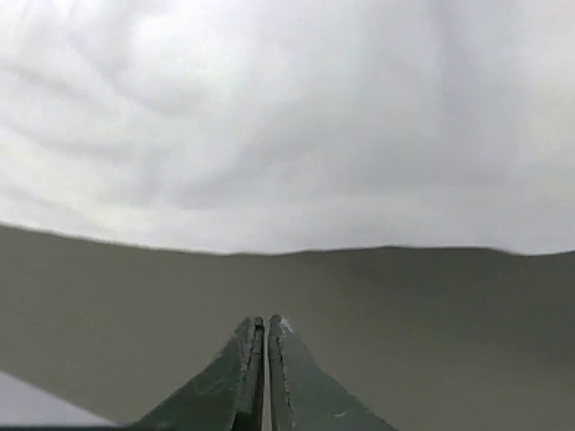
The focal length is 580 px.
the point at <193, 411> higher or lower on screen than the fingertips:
lower
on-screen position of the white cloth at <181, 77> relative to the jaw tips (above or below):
above
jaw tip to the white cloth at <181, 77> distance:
120 millimeters
